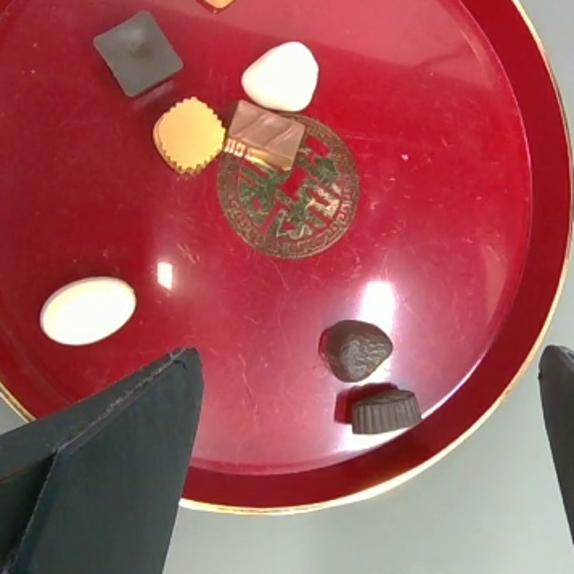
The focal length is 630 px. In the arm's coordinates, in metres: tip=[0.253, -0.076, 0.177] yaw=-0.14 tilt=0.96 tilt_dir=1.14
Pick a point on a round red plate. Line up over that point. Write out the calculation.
Round red plate: at (423, 221)
Spot straight below the gripper: (242, 333)
Offset right in the picture ≈ 0.093 m
Offset up in the picture ≈ 0.058 m
Picture right, in the arm's axes = (cos(yaw), sin(yaw)) = (cos(-0.14), sin(-0.14)) = (0.990, -0.140)
Picture up, in the arm's axes = (-sin(yaw), cos(yaw)) = (0.140, 0.990)
Move = offset right × picture right + offset up × picture up = 0.093 × (0.990, -0.140) + 0.058 × (0.140, 0.990) = (0.100, 0.044) m
Target = tip + move = (0.253, -0.076) + (0.100, 0.044) = (0.353, -0.032) m
Length of the move = √(0.100² + 0.044²) = 0.109 m
Lined up before moving (within 0.02 m)? 0.109 ≥ 0.02, so no
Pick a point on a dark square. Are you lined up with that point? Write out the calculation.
Dark square: at (137, 52)
Spot straight below the gripper: (242, 333)
Offset right in the picture ≈ -0.050 m
Offset up in the picture ≈ 0.118 m
Picture right, in the arm's axes = (cos(yaw), sin(yaw)) = (cos(-0.14), sin(-0.14)) = (0.990, -0.140)
Picture up, in the arm's axes = (-sin(yaw), cos(yaw)) = (0.140, 0.990)
Move = offset right × picture right + offset up × picture up = -0.050 × (0.990, -0.140) + 0.118 × (0.140, 0.990) = (-0.033, 0.124) m
Target = tip + move = (0.253, -0.076) + (-0.033, 0.124) = (0.220, 0.048) m
Length of the move = √((-0.033)² + 0.124²) = 0.128 m
Lined up (within 0.02 m)? 0.128 ≥ 0.02, so no
